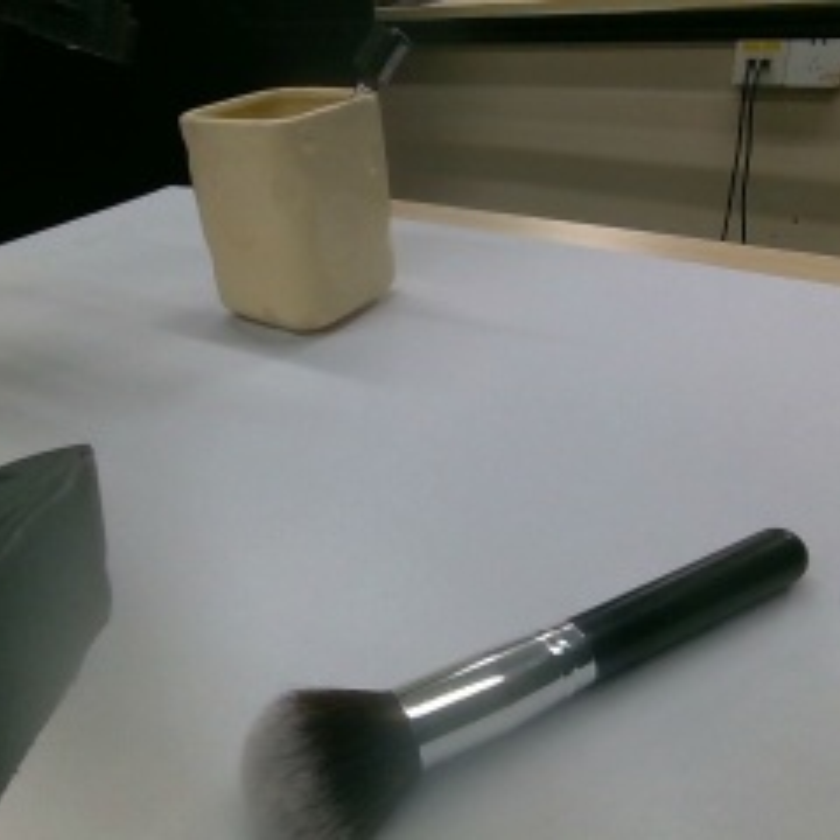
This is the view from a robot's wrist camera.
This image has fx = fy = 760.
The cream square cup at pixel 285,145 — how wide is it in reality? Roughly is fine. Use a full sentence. From the image, the width of the cream square cup at pixel 285,145 is estimated at 10 centimetres.
